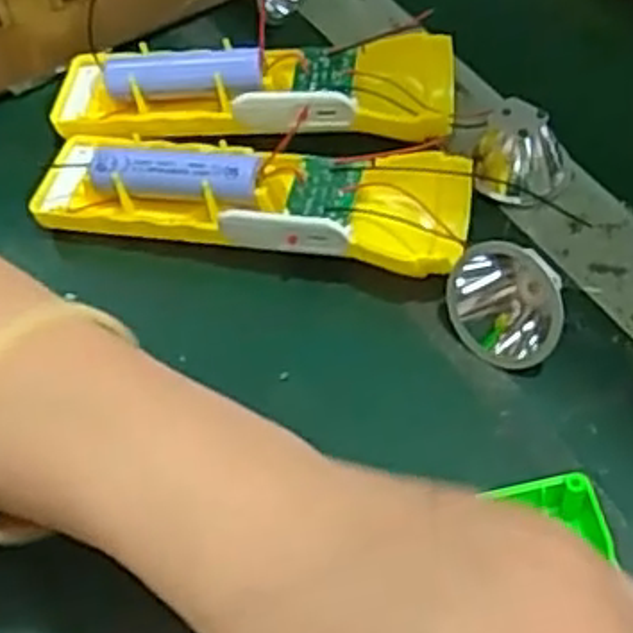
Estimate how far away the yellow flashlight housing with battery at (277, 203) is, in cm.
37.8
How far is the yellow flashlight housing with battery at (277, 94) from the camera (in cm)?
41.3
